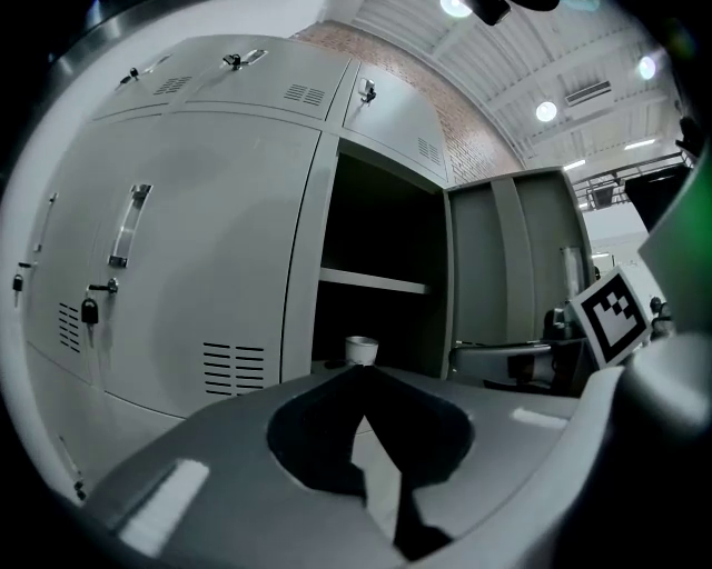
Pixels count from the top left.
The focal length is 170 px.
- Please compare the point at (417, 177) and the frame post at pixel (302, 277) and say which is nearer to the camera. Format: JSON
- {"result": "frame post at pixel (302, 277)"}
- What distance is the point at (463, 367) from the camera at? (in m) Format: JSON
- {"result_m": 0.126}
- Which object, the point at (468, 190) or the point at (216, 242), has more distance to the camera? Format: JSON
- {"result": "point at (468, 190)"}
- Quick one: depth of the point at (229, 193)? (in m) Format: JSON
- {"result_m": 0.152}
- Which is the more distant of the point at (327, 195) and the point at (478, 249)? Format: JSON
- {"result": "point at (478, 249)"}
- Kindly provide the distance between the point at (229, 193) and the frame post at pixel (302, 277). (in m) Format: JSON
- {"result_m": 0.132}
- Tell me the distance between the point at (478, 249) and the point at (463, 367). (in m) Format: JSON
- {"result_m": 0.237}
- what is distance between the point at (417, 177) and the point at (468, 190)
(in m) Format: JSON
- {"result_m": 0.113}
